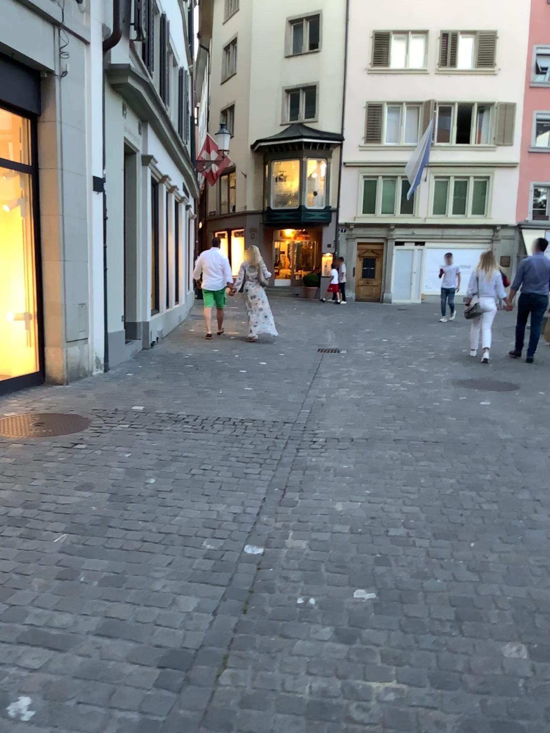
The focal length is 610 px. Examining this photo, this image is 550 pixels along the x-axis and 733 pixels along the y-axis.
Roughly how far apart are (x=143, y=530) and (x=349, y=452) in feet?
5.85

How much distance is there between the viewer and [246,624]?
2285 mm

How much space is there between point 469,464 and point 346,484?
957mm

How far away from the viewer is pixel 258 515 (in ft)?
10.8

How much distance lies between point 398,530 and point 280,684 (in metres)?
1.31

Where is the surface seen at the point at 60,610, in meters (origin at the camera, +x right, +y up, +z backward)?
(-0.82, -0.97, -2.33)

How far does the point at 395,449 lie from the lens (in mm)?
4418

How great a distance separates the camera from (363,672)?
78.7 inches

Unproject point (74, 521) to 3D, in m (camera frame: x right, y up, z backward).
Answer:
(-1.02, -0.83, -3.10)

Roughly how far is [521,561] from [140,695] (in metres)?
1.77

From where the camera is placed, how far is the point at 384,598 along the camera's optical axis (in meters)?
2.44

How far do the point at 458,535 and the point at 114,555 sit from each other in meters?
1.67

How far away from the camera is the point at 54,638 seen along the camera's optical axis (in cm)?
216

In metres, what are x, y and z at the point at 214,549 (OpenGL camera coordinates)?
(-0.28, -0.91, -2.88)

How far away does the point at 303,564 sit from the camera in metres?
2.76

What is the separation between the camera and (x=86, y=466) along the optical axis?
3914 mm

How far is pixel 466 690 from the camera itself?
1924 millimetres
